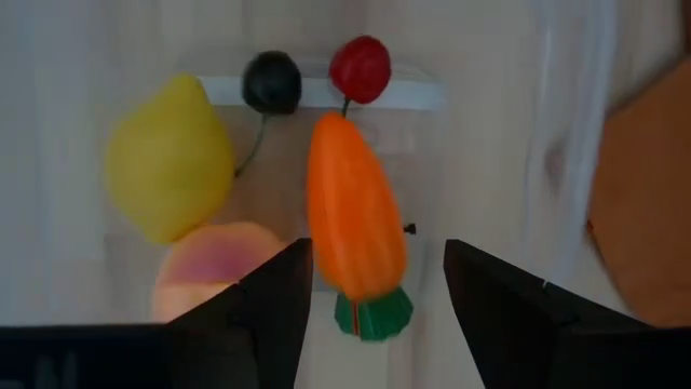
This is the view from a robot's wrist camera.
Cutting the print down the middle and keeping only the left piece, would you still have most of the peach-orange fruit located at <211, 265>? yes
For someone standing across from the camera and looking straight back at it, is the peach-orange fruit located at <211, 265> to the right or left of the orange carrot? right
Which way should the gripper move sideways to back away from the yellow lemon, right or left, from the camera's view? right
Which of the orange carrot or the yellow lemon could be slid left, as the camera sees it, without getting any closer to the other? the yellow lemon
